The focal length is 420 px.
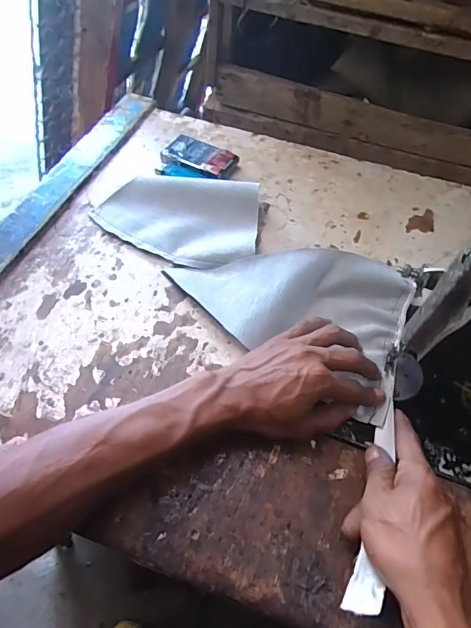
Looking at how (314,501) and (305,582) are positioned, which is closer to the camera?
(305,582)

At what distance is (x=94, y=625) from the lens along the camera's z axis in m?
0.861

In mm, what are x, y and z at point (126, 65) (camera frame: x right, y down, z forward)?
(-351, -798, 1350)

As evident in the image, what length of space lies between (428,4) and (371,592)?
66.6 cm

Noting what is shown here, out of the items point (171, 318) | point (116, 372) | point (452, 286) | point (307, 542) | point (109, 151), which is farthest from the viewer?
point (109, 151)

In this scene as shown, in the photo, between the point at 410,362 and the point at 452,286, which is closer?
the point at 452,286

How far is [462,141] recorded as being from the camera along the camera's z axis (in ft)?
2.181

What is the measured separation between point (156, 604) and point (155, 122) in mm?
915

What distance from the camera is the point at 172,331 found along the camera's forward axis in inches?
17.68

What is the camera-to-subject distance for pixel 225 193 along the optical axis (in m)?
0.537

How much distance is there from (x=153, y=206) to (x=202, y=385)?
275 millimetres

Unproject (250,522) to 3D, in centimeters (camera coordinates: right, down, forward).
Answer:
(1.3, 17.4, 35.0)

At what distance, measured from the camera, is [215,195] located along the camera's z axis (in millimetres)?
538

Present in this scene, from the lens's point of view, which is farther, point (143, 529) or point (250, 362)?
point (250, 362)

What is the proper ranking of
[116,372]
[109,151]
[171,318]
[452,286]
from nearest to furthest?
[452,286] < [116,372] < [171,318] < [109,151]

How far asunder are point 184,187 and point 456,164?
0.469 meters

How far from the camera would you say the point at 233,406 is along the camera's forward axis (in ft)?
1.169

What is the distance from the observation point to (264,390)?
1.188 feet

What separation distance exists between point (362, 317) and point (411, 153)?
0.403 meters

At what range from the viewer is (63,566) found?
0.922 metres

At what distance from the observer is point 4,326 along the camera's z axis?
0.437 metres

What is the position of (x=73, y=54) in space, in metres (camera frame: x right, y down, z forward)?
(-0.476, -0.764, 1.236)

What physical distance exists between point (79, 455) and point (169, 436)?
0.067m
